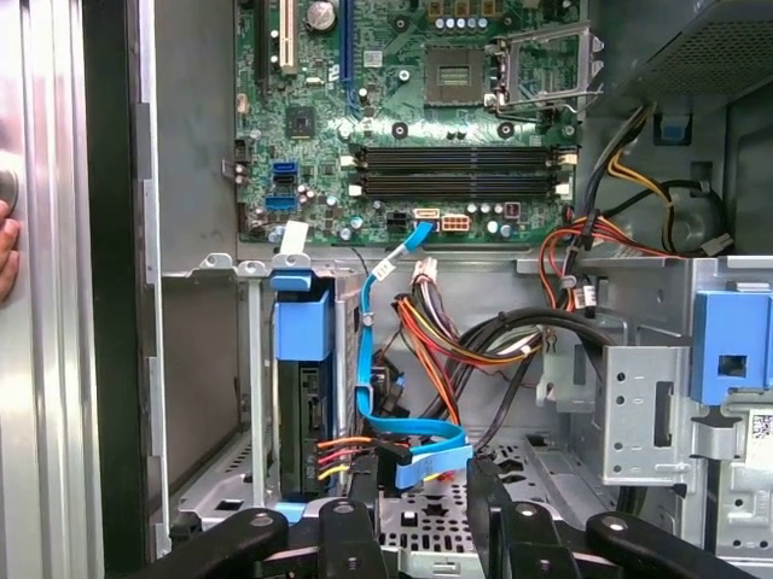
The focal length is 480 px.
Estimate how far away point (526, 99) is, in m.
0.340
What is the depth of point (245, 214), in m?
0.357
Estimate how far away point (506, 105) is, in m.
0.337
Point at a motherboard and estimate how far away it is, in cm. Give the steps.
Pixel: (390, 115)
Opposite edges: (235, 119), (576, 124)
Apparent size = √((576 − 235)² + (124 − 119)²) = 341 px
True size ≈ 24.9 cm
Depth = focal length × true size / apparent size = 480 × 24.9 / 341 = 35.0 cm
